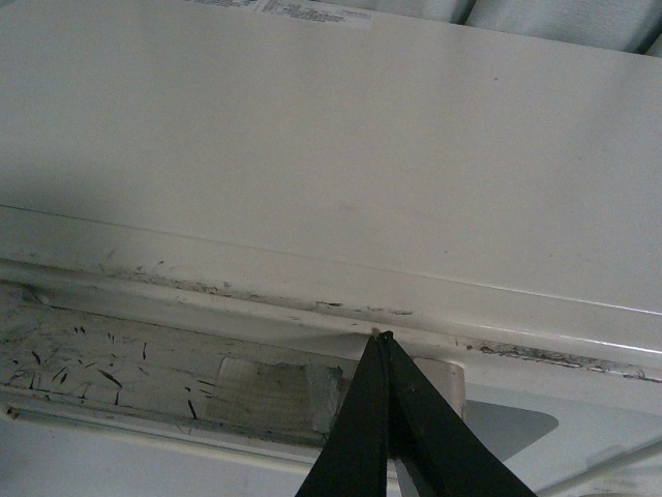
| the scratched beige handle at <156, 373> camera depth (mm) | 101 |
| range to the surface at <363, 220> (mm) | 116 |
| the surface at <408, 197> distance to camera (mm) | 124 |
| additional distance the surface at <639, 473> beyond the surface at <494, 310> (mm) | 57 |
| depth to the surface at <139, 187> (mm) | 116 |
| nearer the camera, the surface at <405, 421> or the surface at <299, 360> | surface at <405, 421> |
| the scratched beige handle at <156, 373> → the surface at <299, 360> length (mm) | 35 |
| straight-line distance the surface at <494, 310> to the surface at <139, 187> (mm) | 101 |
